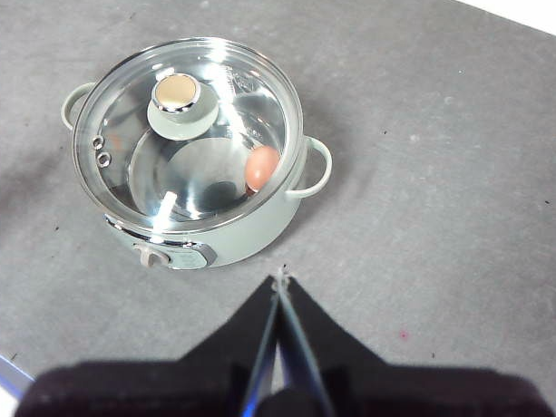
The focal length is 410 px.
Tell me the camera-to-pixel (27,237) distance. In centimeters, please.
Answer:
53.5
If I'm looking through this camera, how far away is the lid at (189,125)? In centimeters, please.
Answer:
38.8
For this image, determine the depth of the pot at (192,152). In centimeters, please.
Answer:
55.1
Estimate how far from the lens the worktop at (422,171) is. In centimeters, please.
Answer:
54.3
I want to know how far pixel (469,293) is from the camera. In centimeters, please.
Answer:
48.0
